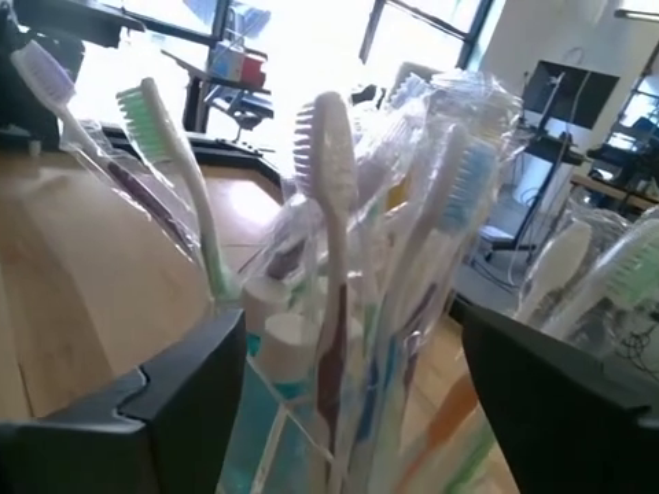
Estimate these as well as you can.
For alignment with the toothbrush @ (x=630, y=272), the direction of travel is right.
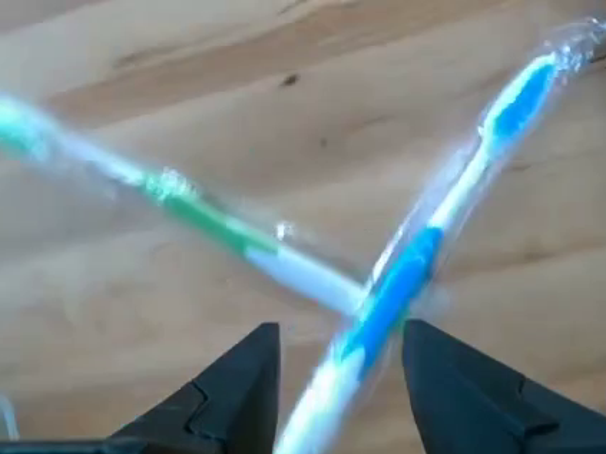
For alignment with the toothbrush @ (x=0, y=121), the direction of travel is left.
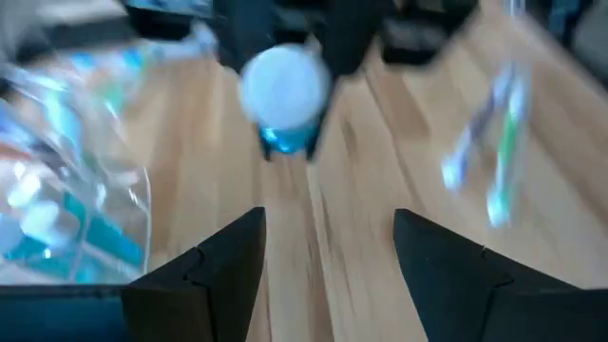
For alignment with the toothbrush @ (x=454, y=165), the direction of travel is right.
